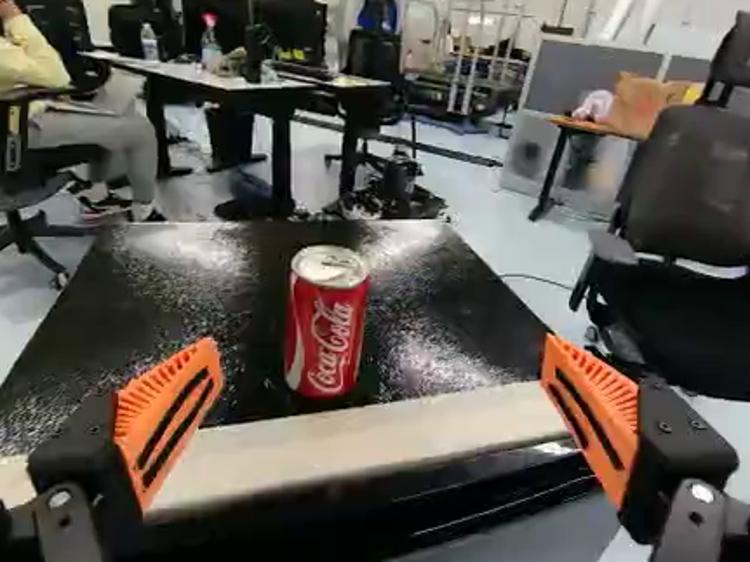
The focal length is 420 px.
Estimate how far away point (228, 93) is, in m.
1.723
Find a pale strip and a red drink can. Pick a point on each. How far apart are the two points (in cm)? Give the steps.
Pale strip: at (383, 451), depth ~ 28.1 cm
Red drink can: at (326, 327), depth ~ 29.0 cm
Difference in the image plane ~ 9.1 cm
Depth difference = 29.0 - 28.1 = 0.9 cm
Straight-line distance = sqrt(difference in the image plane**2 + depth difference**2) = sqrt(9.1**2 + 0.9**2) = 9.1 cm
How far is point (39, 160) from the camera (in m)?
1.494
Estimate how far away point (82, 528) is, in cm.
9.7
